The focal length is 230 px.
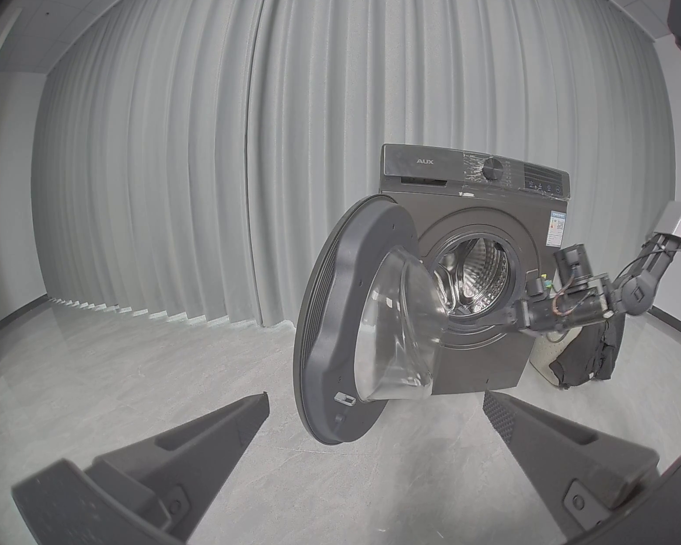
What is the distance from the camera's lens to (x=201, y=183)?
1.127m

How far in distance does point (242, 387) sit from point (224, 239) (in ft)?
2.510

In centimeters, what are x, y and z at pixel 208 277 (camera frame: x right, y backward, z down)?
(-79.4, -128.0, 2.3)

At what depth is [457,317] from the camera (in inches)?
27.27

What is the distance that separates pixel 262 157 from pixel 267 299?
746mm

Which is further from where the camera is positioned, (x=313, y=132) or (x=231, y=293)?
(x=231, y=293)

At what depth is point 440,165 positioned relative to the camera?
51.6 centimetres

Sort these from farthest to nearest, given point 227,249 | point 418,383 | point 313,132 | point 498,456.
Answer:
point 227,249 > point 313,132 > point 498,456 > point 418,383

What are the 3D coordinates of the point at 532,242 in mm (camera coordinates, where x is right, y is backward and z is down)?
(570, -534, -98)

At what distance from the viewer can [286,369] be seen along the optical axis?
0.958 m

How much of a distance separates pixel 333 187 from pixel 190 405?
1135 mm

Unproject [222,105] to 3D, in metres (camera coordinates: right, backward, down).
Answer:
(-0.635, -0.973, -0.864)

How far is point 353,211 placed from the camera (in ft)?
0.940

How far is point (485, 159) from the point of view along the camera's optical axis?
0.488m

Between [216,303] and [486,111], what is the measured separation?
6.022ft

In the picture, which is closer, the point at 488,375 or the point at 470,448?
the point at 470,448

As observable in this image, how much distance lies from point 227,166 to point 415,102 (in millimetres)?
983

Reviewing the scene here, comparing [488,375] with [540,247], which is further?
[488,375]

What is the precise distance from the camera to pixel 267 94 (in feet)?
3.173

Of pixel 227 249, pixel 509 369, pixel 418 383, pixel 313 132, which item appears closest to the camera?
pixel 418 383

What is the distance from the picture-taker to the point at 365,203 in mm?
306

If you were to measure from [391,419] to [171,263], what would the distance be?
151.6cm

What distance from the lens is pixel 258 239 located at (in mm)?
1151
